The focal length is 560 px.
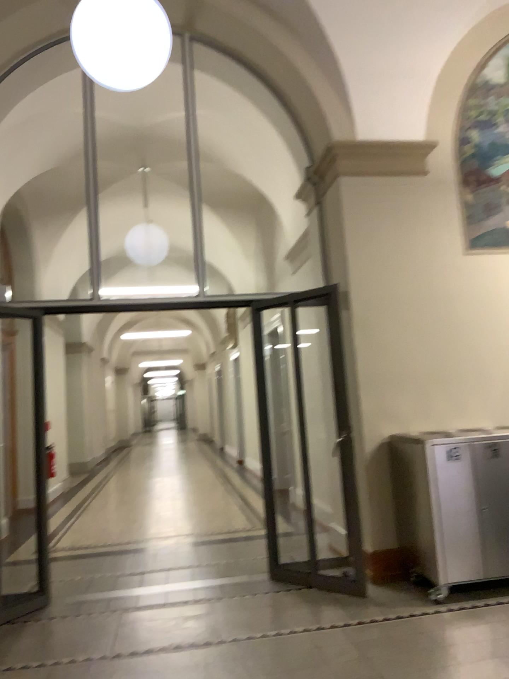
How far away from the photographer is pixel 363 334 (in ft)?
14.1

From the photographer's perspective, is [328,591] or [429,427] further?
[429,427]

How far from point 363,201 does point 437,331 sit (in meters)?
1.17

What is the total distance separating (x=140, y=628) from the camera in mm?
3436

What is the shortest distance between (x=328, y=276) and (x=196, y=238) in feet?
3.57

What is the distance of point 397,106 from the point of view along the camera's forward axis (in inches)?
179

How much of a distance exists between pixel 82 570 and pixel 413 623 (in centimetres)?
284

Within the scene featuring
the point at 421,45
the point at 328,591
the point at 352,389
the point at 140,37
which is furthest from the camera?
the point at 421,45

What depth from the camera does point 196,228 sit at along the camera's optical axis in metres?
4.06

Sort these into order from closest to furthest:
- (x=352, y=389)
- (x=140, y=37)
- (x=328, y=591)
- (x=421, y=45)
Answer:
(x=140, y=37) → (x=328, y=591) → (x=352, y=389) → (x=421, y=45)

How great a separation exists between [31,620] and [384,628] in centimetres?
225

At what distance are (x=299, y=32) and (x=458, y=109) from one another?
1466 mm

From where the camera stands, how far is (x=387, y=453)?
13.7 feet

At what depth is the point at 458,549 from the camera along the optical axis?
11.6ft

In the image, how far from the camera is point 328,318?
4.23 metres

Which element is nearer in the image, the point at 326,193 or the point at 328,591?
the point at 328,591

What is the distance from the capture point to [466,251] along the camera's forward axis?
455 cm

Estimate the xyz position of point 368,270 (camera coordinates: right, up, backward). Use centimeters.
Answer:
(89, 48, -437)

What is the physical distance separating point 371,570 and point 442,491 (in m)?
0.89

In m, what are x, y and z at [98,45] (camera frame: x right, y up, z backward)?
(-0.74, 1.37, -2.69)

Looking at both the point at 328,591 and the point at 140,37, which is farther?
the point at 328,591

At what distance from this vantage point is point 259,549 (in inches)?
192

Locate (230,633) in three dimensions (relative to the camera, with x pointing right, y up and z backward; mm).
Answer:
(-131, -1744, -3258)
